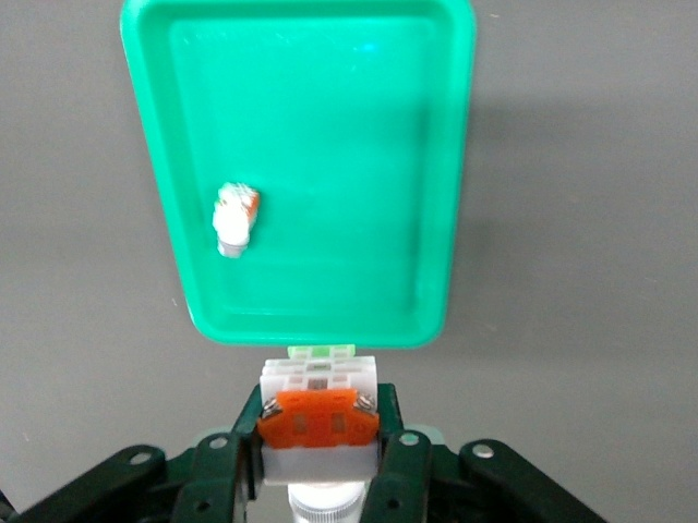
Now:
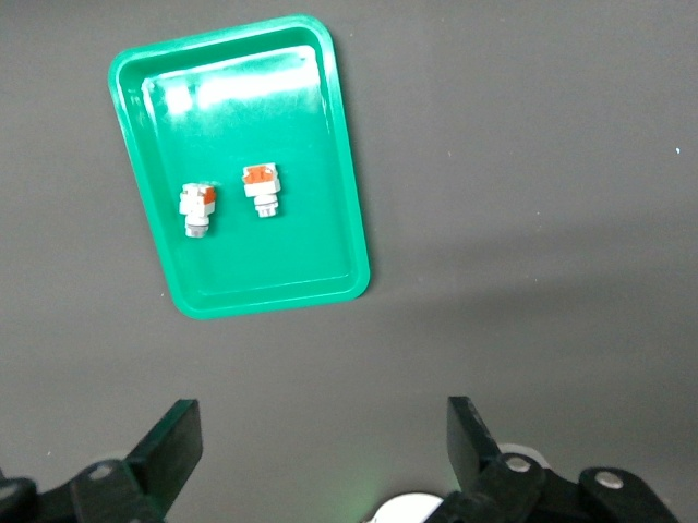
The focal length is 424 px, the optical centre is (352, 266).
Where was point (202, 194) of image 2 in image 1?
[245, 206]
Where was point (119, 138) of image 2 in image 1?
[129, 105]
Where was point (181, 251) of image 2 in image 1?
[207, 262]
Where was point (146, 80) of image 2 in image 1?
[176, 26]
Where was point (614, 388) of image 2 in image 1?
[660, 449]
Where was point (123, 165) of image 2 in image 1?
[133, 141]
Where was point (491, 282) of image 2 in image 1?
[571, 341]
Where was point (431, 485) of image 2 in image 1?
hidden
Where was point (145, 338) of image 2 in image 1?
[150, 345]
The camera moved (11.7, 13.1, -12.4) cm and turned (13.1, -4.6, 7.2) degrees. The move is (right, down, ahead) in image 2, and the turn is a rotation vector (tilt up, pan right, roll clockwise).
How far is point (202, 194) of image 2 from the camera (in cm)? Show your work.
Same point in image 1: (245, 206)
Lens distortion: small
Without the rotation = (245, 206) rotated by (-13.1, 4.6, -7.2) degrees = (280, 315)
Shift in y = 315 - 194 = 121 px
Pixels from centre = 315 - 266 = 49 px
Depth = (focal length × move down - pixels from centre × move ahead) / shift = (424 × 13.1 - 49 × (-12.4)) / 121 = (5554.4 - (-607.6)) / 121 = 6162 / 121 = 50.9 cm
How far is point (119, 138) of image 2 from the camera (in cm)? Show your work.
Same point in image 1: (129, 105)
Lens distortion: small
Without the rotation = (129, 105) rotated by (-13.1, 4.6, -7.2) degrees = (170, 237)
Shift in y = 237 - 138 = 99 px
Pixels from centre = 237 - 266 = -29 px
Depth = (focal length × move down - pixels from centre × move ahead) / shift = (424 × 13.1 - (-29) × (-12.4)) / 99 = (5554.4 - 359.6) / 99 = 5194.8 / 99 = 52.5 cm
